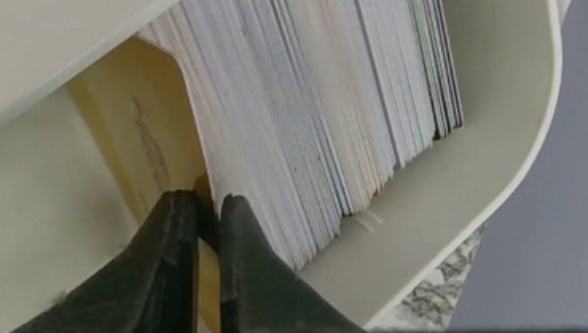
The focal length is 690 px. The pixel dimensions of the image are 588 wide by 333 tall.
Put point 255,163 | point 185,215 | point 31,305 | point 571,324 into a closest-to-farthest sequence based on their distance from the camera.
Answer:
point 185,215 → point 255,163 → point 31,305 → point 571,324

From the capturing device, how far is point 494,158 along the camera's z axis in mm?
197

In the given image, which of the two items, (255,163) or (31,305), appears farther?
(31,305)

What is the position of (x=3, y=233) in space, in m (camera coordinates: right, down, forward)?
(-0.080, 0.018, 0.185)

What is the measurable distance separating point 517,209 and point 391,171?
0.654 ft

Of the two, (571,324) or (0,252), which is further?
(571,324)

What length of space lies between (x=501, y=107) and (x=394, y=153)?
0.03 meters

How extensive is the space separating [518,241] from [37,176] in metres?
0.27

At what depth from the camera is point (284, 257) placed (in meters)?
0.18

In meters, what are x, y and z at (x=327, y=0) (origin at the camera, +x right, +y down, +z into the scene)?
(0.008, -0.040, 0.167)

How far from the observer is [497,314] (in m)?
0.38

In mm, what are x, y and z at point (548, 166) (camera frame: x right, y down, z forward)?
(129, -1, 364)

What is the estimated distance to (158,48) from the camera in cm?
14.5

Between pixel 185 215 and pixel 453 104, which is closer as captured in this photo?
pixel 185 215

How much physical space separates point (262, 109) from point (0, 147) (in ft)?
0.23

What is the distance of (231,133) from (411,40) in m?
0.06

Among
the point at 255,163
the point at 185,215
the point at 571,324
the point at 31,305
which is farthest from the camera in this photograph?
the point at 571,324

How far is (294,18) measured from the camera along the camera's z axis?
163 mm

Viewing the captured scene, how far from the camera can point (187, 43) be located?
14.7cm

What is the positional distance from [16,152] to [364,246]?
3.77 inches

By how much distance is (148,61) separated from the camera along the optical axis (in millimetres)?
149

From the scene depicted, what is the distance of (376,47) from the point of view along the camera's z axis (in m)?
0.18

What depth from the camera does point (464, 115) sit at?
0.682 feet
